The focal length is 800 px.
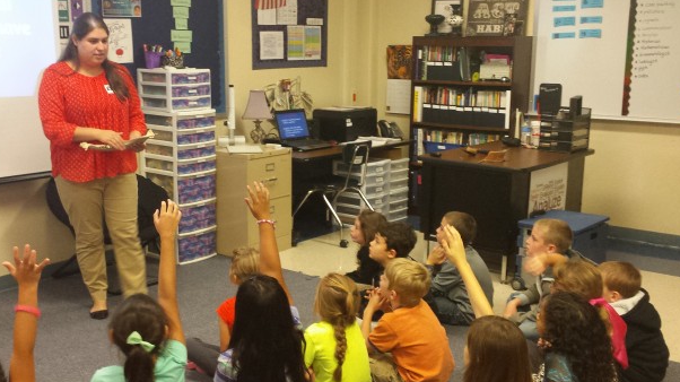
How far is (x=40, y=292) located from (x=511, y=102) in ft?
11.9

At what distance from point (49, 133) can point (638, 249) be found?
13.5 ft

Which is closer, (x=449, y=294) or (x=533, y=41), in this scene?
(x=449, y=294)

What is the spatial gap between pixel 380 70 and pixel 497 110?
1.27 meters

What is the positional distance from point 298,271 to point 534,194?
5.13 ft

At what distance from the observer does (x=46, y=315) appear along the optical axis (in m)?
4.19

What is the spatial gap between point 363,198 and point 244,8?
1.67 m

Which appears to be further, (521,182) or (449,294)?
(521,182)

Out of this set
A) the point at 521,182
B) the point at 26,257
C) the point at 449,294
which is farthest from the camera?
the point at 521,182

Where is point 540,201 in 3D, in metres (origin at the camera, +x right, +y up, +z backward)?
(1.28, -0.07, -5.15)

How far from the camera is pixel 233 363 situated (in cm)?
238

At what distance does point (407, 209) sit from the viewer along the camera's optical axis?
262 inches

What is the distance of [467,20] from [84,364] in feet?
13.7

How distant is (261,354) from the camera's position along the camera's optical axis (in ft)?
7.67

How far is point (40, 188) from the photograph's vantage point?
15.4 ft

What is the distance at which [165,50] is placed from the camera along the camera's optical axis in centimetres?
531

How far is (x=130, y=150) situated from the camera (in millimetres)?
4231

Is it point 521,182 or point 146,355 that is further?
point 521,182

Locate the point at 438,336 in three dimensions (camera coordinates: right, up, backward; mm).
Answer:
(401, -591, -3259)

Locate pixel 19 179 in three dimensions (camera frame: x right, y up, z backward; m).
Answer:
(-1.84, 0.07, -4.49)

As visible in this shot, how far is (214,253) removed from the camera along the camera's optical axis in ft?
17.9

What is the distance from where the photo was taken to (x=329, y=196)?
6247 mm

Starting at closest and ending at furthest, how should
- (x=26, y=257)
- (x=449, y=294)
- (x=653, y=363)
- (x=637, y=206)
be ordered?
(x=26, y=257) → (x=653, y=363) → (x=449, y=294) → (x=637, y=206)
